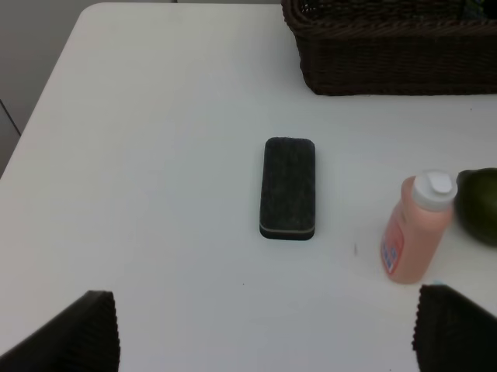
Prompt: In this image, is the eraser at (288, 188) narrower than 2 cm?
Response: No.

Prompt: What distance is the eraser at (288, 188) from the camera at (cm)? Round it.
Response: 38 cm.

